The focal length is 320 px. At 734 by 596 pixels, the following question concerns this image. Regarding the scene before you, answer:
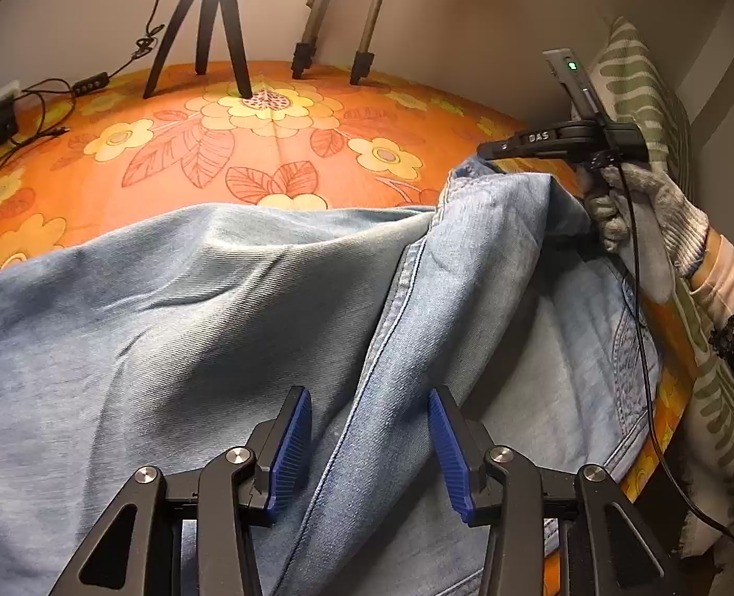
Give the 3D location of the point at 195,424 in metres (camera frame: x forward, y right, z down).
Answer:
(0.100, -0.063, 0.046)

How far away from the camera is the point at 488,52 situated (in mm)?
428

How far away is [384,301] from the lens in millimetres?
139

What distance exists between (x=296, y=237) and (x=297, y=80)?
31.7 centimetres

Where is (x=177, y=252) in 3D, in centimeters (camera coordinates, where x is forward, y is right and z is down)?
(13.3, -9.0, -2.2)

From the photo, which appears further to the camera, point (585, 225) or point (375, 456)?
point (585, 225)

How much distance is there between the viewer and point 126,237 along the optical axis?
0.411 feet

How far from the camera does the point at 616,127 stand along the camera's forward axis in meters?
0.162

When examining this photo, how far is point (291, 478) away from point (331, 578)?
4.8 centimetres

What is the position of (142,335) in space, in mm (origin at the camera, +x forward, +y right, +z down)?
(109, -93, 15)

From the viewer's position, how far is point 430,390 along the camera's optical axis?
11.6 centimetres

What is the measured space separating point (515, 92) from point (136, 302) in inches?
27.93

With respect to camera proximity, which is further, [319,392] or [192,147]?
[192,147]

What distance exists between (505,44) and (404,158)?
0.415m

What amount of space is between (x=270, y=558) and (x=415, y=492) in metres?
0.062

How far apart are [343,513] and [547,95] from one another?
786mm

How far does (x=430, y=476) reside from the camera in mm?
116

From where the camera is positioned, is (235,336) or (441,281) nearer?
(235,336)

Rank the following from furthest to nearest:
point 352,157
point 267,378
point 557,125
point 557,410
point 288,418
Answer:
point 352,157
point 557,125
point 557,410
point 267,378
point 288,418

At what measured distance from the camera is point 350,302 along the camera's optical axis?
0.132 meters

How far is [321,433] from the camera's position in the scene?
0.373 feet

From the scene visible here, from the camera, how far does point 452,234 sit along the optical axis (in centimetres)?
14.6

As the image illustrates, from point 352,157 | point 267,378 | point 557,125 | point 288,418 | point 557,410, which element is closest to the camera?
point 288,418
